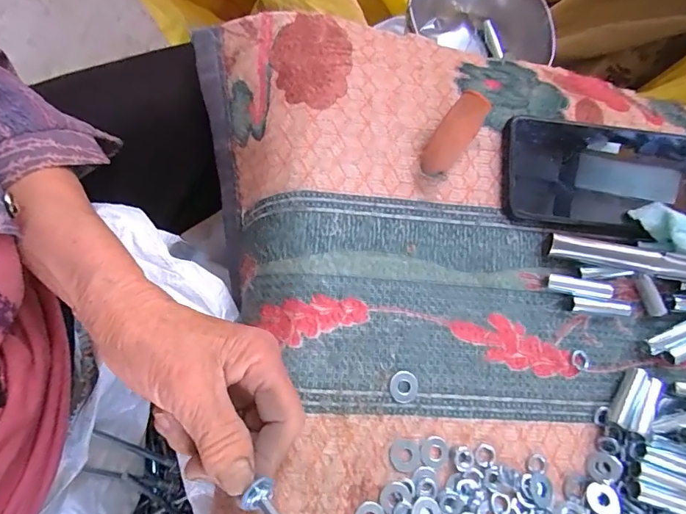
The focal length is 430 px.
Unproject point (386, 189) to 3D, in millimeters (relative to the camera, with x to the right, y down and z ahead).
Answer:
(30, -47, 298)

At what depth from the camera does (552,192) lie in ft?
0.954

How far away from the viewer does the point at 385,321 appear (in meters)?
0.280

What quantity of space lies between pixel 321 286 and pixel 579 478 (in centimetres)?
20.5

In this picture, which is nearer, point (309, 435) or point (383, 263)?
point (309, 435)

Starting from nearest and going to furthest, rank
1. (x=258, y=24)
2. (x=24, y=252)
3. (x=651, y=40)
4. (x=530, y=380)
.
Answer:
1. (x=24, y=252)
2. (x=530, y=380)
3. (x=258, y=24)
4. (x=651, y=40)

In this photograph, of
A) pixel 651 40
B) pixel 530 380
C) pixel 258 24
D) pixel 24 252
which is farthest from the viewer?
pixel 651 40

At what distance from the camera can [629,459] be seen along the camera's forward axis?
277 mm

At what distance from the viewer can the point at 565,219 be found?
29.7 centimetres

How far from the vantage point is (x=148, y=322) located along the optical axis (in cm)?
21.3

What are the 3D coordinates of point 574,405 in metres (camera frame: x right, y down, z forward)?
(0.153, 0.098, 0.288)

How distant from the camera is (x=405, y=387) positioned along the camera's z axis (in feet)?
0.898

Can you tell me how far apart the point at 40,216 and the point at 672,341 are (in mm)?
401

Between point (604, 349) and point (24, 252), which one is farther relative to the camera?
point (604, 349)

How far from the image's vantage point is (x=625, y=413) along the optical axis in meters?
0.280

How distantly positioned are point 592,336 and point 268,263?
227 mm

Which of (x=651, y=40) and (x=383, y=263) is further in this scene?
(x=651, y=40)

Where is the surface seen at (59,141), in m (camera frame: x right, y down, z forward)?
(-0.175, -0.072, 0.264)

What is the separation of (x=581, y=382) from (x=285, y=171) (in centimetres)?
24.5

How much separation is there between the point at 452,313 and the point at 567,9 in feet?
2.275

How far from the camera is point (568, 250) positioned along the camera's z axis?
29.5cm

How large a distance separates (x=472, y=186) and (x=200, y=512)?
0.998 feet

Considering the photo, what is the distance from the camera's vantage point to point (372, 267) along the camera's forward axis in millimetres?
285
